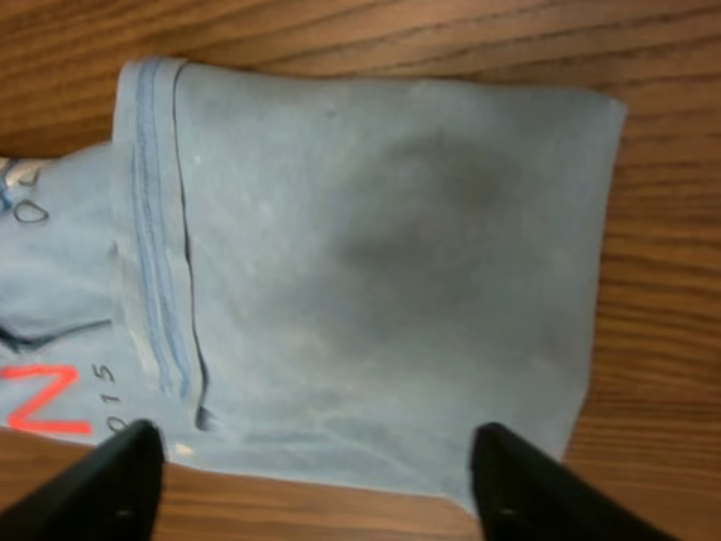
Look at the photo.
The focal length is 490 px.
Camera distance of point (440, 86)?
It's roughly 17.1 centimetres from the lens.
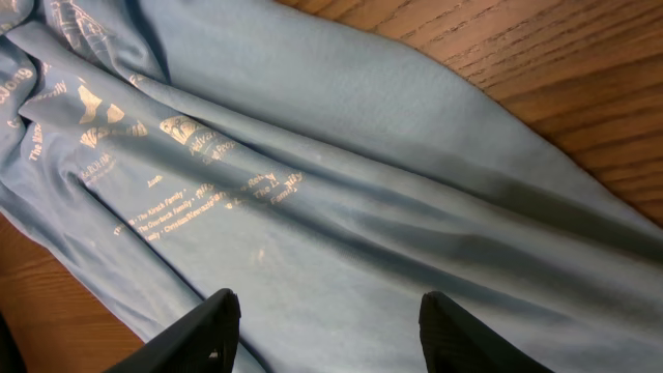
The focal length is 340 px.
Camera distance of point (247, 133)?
It's roughly 19.6 centimetres from the lens.
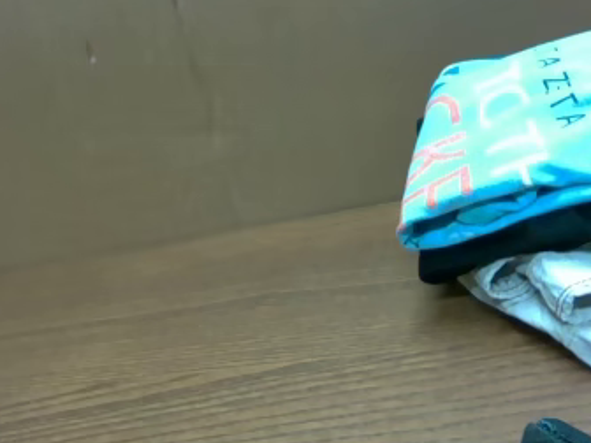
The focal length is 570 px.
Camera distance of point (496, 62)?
It's roughly 44.3 centimetres from the lens.
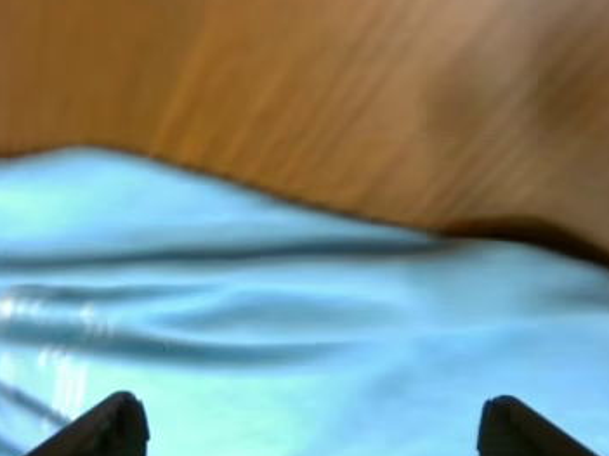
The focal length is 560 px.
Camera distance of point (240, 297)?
It's roughly 23.0 centimetres from the lens.
